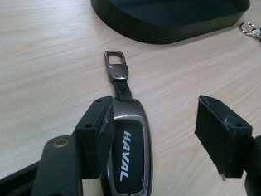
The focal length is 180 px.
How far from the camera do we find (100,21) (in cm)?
22.4

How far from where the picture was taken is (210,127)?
83 mm

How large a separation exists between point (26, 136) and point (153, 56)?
0.509ft

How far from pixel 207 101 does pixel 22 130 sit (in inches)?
5.21

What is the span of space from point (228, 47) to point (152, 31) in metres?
0.140

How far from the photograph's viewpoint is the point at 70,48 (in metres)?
0.191

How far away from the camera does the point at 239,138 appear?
6.8 centimetres

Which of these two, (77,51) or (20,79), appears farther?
(77,51)

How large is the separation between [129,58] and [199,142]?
0.116 m

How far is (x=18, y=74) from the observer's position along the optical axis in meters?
0.162

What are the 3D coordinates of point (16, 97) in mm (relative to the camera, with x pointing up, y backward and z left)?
(0, -151, 93)

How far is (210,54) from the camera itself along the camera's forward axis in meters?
0.250

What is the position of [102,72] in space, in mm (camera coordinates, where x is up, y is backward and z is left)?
(26, -186, 29)

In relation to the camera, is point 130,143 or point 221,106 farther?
point 130,143

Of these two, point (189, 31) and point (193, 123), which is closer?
point (193, 123)

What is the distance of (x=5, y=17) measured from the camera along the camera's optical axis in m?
0.190

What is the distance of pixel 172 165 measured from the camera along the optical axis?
0.504 feet
